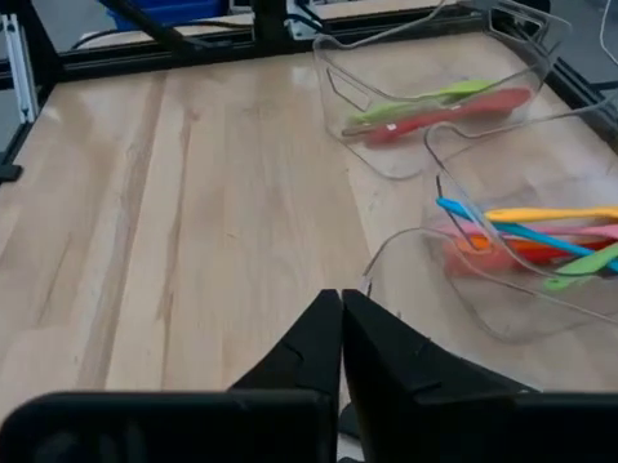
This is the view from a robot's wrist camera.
Input: What's the z-distance of the spot at (346, 254) from the camera?
1: 0.399 m
2: 0.267 m
Output: 1
Input: Camera-wise, the spot at (412, 288) or the spot at (232, 29), which is closer?
1: the spot at (232, 29)
2: the spot at (412, 288)
Output: 2
Input: From this vantage point, how far off is the spot at (266, 365)?
1: 0.258 m
2: 0.065 m
3: 0.515 m
4: 0.129 m
Output: 2
Input: Which of the spot at (154, 36) or the spot at (538, 352) is the shorter distance from the camera?
1: the spot at (154, 36)
2: the spot at (538, 352)
Output: 2
Input: Depth estimate for the spot at (129, 130), please.
1: 0.796 m
2: 0.559 m
Output: 2
Input: Length of the straight line joining the spot at (154, 36) and the spot at (129, 130)?
1: 0.392 m
2: 0.183 m
Output: 2
